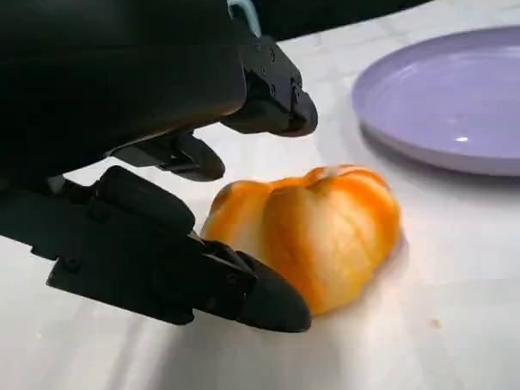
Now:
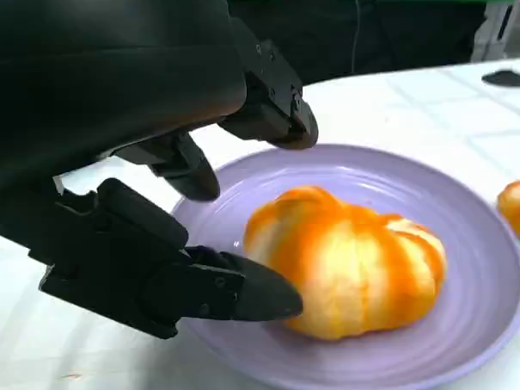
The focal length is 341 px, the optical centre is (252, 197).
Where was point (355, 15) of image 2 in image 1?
out of view
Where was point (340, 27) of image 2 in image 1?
out of view
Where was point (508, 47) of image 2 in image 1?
out of view
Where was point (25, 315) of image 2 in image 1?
[247, 170]
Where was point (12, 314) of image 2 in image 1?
[236, 170]
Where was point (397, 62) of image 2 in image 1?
out of view
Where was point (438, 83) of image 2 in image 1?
out of view
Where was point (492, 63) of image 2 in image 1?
out of view
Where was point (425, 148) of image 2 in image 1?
out of view
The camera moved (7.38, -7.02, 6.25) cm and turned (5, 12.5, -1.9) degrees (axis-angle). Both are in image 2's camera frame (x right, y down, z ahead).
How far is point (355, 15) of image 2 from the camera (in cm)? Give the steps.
Match in image 1: out of view, so can't triangulate
Estimated depth ≈ 70.6 cm
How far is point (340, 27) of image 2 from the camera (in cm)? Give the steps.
Match in image 1: out of view, so can't triangulate
Estimated depth ≈ 71.5 cm
